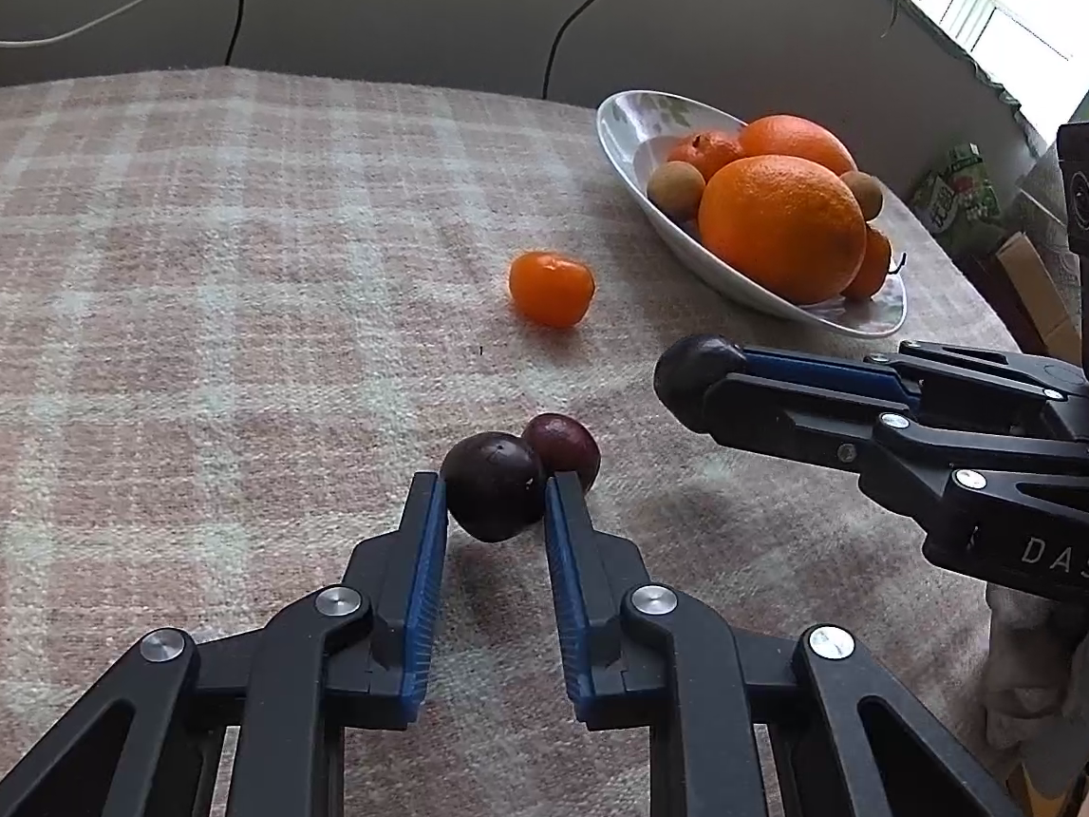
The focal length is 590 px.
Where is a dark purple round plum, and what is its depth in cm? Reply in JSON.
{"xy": [494, 478], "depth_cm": 11.7}
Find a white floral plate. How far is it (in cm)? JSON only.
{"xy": [641, 126], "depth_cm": 27.8}
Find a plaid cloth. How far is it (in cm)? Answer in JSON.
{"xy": [98, 362], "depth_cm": 13.5}
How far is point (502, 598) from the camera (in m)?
0.128
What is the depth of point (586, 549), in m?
0.093
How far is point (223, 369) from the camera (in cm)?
14.8
